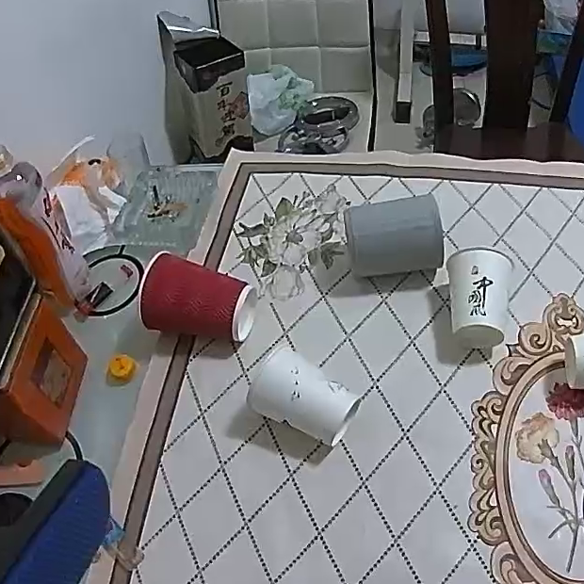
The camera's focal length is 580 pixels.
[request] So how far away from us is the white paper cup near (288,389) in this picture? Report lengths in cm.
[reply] 51.7 cm.
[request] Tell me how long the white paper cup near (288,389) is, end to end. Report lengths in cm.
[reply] 9.9 cm.
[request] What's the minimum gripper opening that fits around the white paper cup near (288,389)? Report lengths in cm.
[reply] 5.9 cm.
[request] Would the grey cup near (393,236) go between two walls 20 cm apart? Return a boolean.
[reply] True
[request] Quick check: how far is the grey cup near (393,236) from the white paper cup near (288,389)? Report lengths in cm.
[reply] 20.7 cm.
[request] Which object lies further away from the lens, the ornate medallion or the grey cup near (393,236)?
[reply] The grey cup.
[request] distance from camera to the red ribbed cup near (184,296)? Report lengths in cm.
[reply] 58.4 cm.
